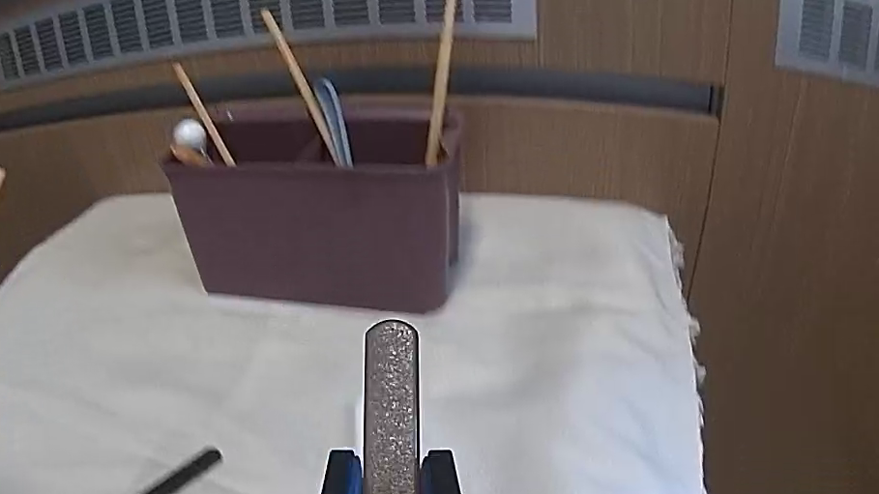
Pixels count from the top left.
- I need the width of the maroon utensil holder. Measure in cm.
- around 12.3 centimeters
- Find the distance between the white cloth near (101, 366) and the maroon utensil holder near (299, 227). Measure in cm.
- around 16.6 centimeters
- Estimate depth: the maroon utensil holder. Measure in cm.
- around 36.0 centimeters
